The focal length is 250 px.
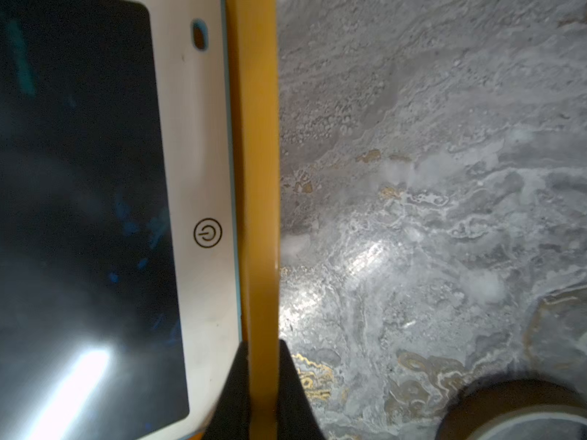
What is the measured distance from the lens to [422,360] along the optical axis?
153 millimetres

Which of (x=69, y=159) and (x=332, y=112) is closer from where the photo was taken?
(x=69, y=159)

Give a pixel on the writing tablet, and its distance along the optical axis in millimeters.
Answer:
[49,214], 79 millimeters

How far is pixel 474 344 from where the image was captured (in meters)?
0.153

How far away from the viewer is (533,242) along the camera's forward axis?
0.465ft

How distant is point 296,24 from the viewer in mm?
113

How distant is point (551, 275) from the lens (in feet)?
0.480

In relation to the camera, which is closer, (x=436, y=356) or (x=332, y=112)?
(x=332, y=112)

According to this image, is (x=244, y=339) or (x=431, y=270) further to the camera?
(x=431, y=270)

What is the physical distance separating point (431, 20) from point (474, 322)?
0.474 feet

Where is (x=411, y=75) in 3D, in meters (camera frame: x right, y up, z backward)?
(0.054, 0.063, -0.121)

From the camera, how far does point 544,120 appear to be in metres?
0.129

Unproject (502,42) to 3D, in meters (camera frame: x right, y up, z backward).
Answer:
(0.092, 0.074, -0.121)

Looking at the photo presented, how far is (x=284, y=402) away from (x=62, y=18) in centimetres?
13.0

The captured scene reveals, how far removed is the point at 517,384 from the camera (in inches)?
6.17

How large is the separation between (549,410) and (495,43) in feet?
0.568

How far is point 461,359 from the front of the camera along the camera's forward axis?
154 mm
